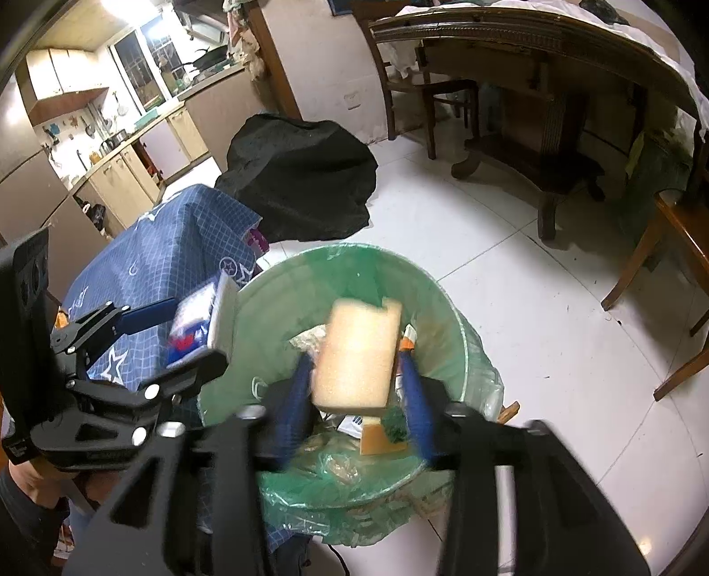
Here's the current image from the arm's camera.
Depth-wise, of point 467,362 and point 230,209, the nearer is point 467,362.
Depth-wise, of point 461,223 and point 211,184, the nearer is point 461,223.
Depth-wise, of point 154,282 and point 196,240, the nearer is point 154,282.
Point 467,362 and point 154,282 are 36.6cm apart.
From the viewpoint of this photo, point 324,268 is 29.3cm away.
